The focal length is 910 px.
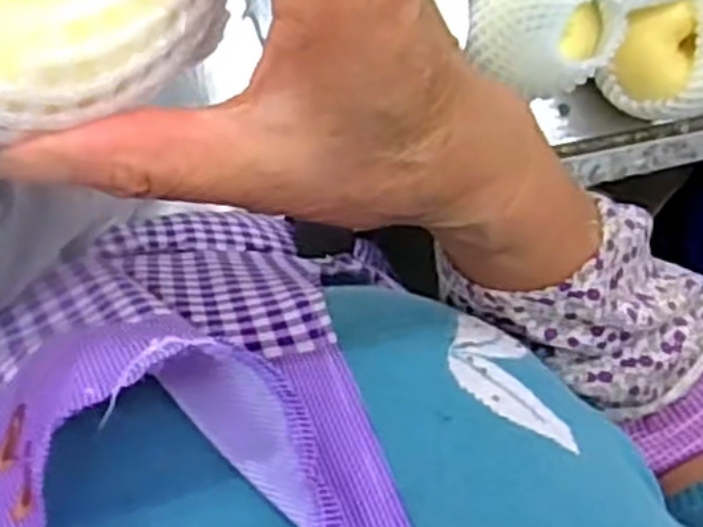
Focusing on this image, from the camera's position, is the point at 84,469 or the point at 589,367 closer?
the point at 84,469

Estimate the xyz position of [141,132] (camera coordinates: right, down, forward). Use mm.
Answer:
(-47, -30, 201)

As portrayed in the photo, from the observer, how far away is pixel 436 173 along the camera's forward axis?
0.227 metres

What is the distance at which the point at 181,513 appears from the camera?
0.224m

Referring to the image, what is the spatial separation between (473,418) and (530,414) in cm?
1.7

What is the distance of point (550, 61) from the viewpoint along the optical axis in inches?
19.46

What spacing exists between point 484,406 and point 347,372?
37 millimetres

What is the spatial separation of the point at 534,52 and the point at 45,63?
36.6 centimetres

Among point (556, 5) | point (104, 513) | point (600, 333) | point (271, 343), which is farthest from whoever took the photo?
point (556, 5)

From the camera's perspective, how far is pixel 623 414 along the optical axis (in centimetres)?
33.7

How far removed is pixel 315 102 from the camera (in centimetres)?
20.6

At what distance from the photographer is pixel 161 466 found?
23.8 cm

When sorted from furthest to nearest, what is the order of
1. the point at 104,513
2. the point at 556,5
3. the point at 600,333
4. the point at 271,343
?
the point at 556,5
the point at 600,333
the point at 271,343
the point at 104,513

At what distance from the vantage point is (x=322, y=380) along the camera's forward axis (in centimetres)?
25.0

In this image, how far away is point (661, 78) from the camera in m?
0.533

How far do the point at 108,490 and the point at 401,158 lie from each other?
0.110 metres

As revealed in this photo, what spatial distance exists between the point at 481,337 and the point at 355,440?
60mm

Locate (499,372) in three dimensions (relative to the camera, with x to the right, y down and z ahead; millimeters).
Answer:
(41, 29, 258)

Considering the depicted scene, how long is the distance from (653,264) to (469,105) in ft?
0.452

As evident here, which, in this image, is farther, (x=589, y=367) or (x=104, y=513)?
(x=589, y=367)

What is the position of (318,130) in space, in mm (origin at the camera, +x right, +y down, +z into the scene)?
(-8, -31, 210)

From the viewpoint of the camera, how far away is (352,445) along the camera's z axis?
23.1 centimetres
